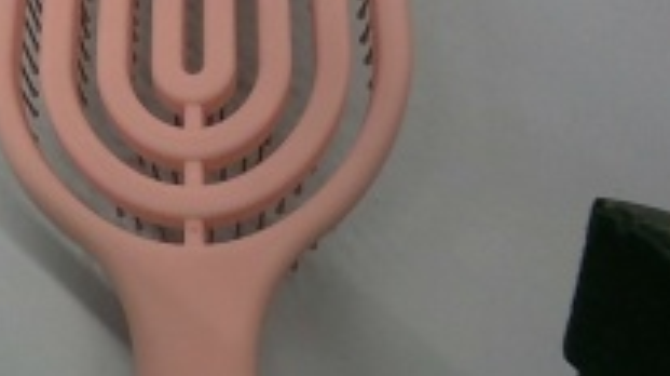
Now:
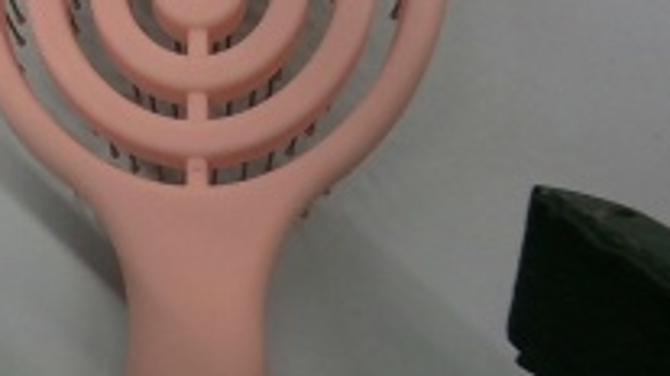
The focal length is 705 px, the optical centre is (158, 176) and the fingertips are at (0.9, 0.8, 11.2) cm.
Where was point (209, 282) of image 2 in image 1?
[206, 331]
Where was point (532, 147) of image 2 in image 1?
[506, 203]
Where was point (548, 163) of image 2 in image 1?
[522, 217]
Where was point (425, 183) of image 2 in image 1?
[407, 236]
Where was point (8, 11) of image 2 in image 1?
[23, 87]
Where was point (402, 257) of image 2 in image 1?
[389, 305]
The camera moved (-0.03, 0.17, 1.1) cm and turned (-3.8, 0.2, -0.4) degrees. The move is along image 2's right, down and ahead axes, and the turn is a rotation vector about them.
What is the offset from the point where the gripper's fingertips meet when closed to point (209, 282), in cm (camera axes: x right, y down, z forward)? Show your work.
Match in image 1: (206, 331)
Lens distortion: small
With the camera's turn undone = (206, 331) rotated by (3.8, -0.2, 0.4) degrees = (202, 283)
Parallax in x = 202 - 209 = -7 px, too small to triangulate
Depth by eye ≈ 9.7 cm
Right of the camera = (x - centre x) × depth / focal length = (209 - 158) × 9.7 / 705 = 0.7 cm
Down from the camera = (y - centre y) × depth / focal length = (282 - 176) × 9.7 / 705 = 1.5 cm
From the fingertips = (right, down, depth) - fingertips = (0.7, 1.5, 9.7) - (0.9, 0.8, 11.2) = (-0.2, 0.7, -1.5) cm
Between the fingers? yes
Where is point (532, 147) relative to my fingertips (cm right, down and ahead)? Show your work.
Match in image 1: (506, 203)
Lens distortion: small
With the camera's turn undone = (506, 203) rotated by (3.8, -0.2, 0.4) degrees = (503, 159)
Parallax in x = 503 - 532 = -29 px
Pixels from centre = 503 - 158 = 345 px
Depth = (focal length × move right - pixels from centre × move ahead) / parallax = (705 × (-0.03) - 345 × 1.1) / (-29) = (-21.15 - 379.5) / (-29) = -400.65 / (-29) = 13.8 cm
Right of the camera = (x - centre x) × depth / focal length = (532 - 158) × 13.8 / 705 = 7.3 cm
Down from the camera = (y - centre y) × depth / focal length = (147 - 176) × 13.8 / 705 = -0.6 cm
From the fingertips = (right, down, depth) - fingertips = (7.3, -0.6, 13.8) - (0.9, 0.8, 11.2) = (6.4, -1.4, 2.6) cm
Between the fingers? no
